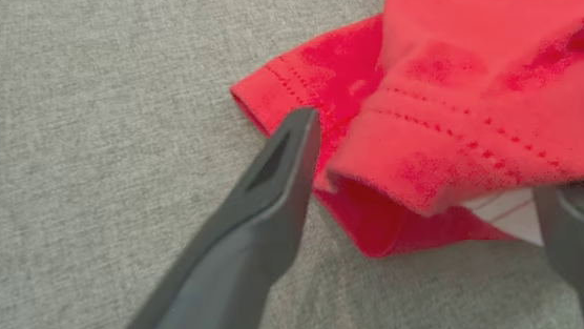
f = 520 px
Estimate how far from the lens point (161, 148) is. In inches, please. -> ~6.1 inches
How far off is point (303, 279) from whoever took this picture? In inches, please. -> ~5.4 inches
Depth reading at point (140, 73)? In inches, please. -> ~6.7 inches
